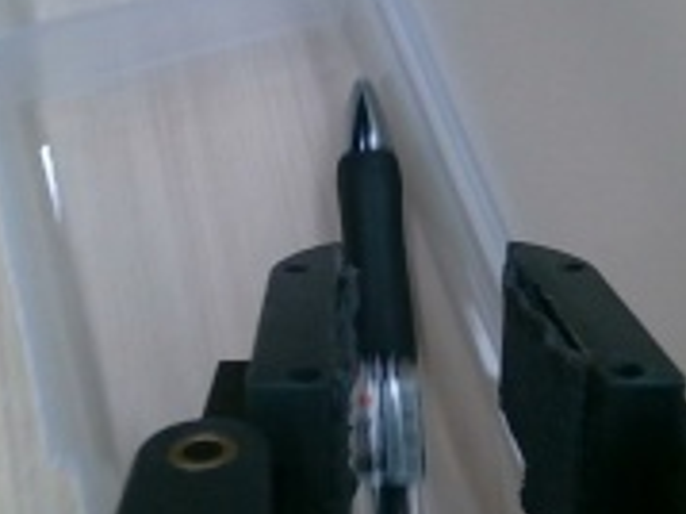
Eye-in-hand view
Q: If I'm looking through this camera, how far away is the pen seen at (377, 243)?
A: 13.6 cm
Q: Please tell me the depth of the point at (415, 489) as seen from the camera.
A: 12.7 cm
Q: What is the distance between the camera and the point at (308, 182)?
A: 15.6 cm
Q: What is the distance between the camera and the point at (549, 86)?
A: 16.5 cm
